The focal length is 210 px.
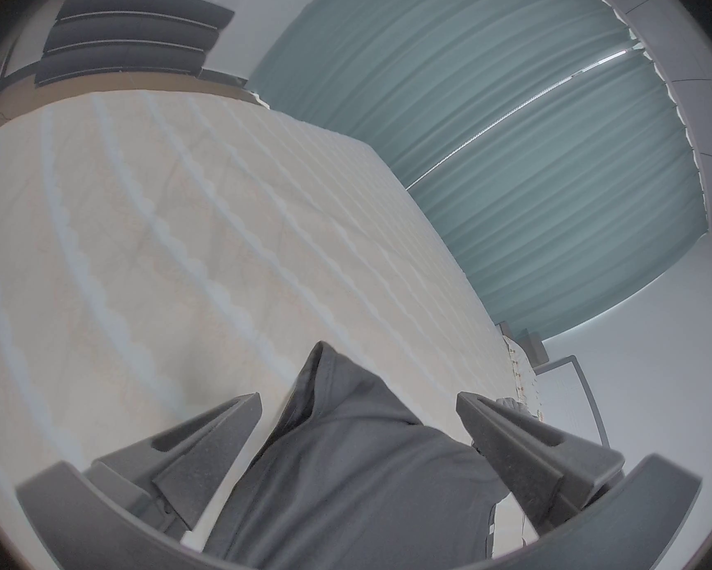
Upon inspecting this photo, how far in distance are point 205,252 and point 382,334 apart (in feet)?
0.79

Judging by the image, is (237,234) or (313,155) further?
(313,155)

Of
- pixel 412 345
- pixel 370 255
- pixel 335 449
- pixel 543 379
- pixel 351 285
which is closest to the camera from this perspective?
pixel 335 449

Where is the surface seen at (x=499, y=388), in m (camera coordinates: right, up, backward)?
(0.536, -0.384, -0.649)

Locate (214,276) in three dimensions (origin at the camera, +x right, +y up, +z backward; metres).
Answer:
(-0.122, 0.009, -0.164)

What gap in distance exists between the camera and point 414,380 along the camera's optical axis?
29.8cm

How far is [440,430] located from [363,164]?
805 millimetres

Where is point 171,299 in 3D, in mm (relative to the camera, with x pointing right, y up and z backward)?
(-139, -10, -129)

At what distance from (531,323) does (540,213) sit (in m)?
0.91

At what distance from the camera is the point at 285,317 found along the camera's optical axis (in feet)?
0.65

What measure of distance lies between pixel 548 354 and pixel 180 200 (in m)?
2.17

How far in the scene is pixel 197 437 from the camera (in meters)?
0.05

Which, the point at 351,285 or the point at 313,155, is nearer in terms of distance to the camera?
the point at 351,285

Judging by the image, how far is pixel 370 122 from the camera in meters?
1.22

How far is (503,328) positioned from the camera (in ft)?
5.06

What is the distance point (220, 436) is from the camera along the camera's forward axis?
56 mm

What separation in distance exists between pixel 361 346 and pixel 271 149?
1.178 feet

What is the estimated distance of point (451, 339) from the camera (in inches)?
19.27

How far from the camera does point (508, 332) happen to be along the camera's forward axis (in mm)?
1471

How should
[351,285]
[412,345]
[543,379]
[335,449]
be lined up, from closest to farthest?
[335,449] → [351,285] → [412,345] → [543,379]

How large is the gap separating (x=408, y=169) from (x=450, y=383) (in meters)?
1.33

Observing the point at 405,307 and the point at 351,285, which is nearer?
the point at 351,285

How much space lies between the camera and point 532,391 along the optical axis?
0.88 meters
